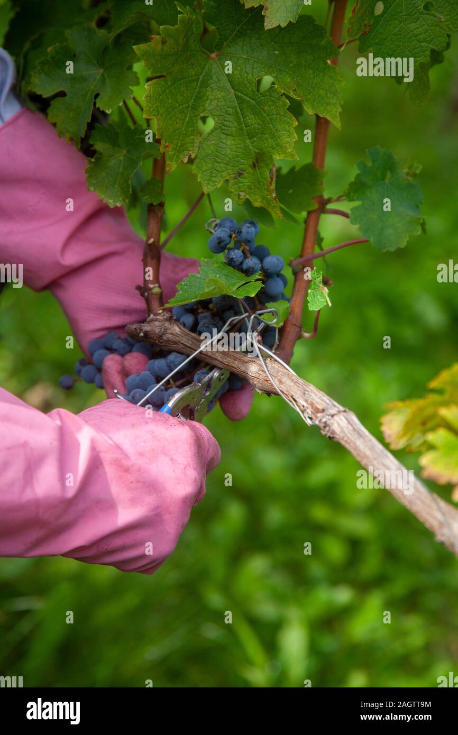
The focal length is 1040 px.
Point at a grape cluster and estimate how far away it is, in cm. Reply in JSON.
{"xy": [193, 322], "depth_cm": 80.7}
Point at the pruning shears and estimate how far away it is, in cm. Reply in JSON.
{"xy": [196, 397], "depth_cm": 78.3}
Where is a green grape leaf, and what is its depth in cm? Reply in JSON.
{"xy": [84, 77], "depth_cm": 79.7}
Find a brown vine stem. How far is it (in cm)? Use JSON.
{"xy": [154, 244], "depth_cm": 82.7}
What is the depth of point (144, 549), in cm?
72.6
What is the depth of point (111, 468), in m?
0.713
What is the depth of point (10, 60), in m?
0.853
